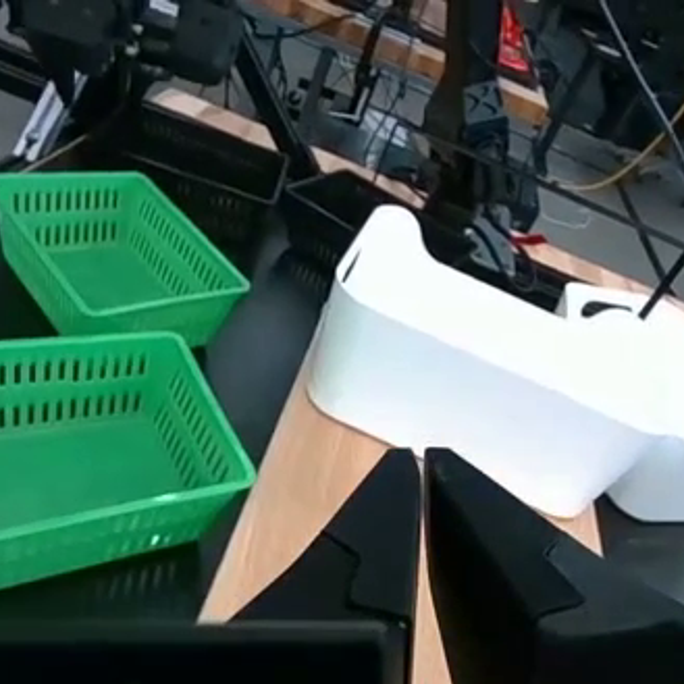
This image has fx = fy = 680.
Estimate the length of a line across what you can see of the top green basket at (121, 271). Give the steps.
Real span ~ 15.1 cm
Opposite edges: (3, 244), (234, 266)
Apparent span = sqrt((234 - 3)**2 + (266 - 244)**2) = 232 px
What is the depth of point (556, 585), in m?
0.065
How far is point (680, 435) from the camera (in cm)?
45.1
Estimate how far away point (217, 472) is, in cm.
34.3
